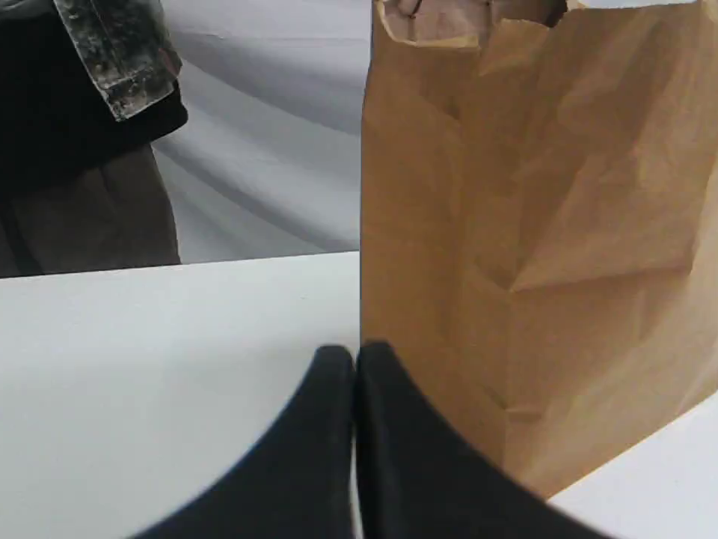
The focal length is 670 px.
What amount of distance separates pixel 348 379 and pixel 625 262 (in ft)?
0.890

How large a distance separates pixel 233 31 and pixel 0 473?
893 millimetres

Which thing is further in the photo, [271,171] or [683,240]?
[271,171]

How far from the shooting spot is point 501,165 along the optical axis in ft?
1.044

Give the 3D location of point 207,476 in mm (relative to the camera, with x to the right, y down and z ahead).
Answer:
(-92, 125, 416)

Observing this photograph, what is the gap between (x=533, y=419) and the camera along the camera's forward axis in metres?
0.370

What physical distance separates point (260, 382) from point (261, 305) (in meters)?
0.122

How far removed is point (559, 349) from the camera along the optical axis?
1.171ft

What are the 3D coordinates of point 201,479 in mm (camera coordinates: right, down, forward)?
(-95, 126, 414)

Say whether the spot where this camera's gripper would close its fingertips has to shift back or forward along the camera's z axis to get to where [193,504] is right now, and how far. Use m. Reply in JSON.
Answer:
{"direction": "back", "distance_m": 0.054}

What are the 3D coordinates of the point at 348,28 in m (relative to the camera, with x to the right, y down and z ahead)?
(-0.017, -0.418, 1.147)

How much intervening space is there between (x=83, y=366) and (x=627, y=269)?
0.403 metres

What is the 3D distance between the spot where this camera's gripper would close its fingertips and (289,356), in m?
0.414

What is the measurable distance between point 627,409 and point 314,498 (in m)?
0.388

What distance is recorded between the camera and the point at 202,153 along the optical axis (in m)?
1.222

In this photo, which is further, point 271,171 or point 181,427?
point 271,171

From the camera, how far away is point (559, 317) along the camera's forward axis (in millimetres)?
346

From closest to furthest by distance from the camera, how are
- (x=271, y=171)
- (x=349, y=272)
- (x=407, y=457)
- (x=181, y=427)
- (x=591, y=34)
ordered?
(x=407, y=457) → (x=591, y=34) → (x=181, y=427) → (x=349, y=272) → (x=271, y=171)

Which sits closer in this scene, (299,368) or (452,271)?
(452,271)

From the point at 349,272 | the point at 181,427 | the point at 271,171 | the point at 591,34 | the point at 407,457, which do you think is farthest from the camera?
the point at 271,171

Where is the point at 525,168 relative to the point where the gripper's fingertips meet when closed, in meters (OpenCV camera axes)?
(0.077, -0.068, 0.184)

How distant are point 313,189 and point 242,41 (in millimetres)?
293

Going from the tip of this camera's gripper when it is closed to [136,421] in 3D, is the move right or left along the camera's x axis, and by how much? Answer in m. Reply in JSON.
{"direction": "left", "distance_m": 0.151}

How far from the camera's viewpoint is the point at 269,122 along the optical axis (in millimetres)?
1204

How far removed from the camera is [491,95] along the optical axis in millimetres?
319

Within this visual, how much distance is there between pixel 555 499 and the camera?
0.396m

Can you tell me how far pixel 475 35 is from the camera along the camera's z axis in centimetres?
46.0
